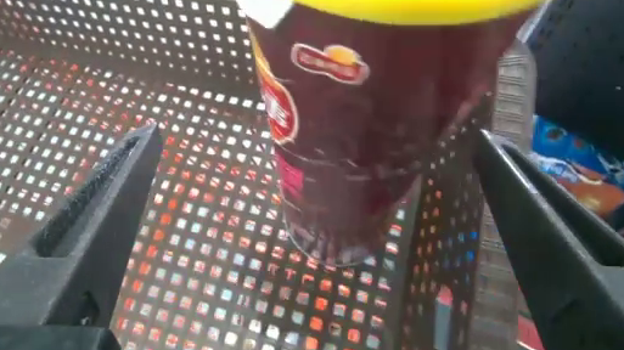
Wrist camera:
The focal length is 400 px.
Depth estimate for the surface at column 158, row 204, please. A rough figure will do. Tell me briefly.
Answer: 11 inches, roughly.
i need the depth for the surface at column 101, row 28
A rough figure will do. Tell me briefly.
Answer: Depth: 12 inches.
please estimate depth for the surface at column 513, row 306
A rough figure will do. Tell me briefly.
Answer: Roughly 7 inches from the viewpoint.
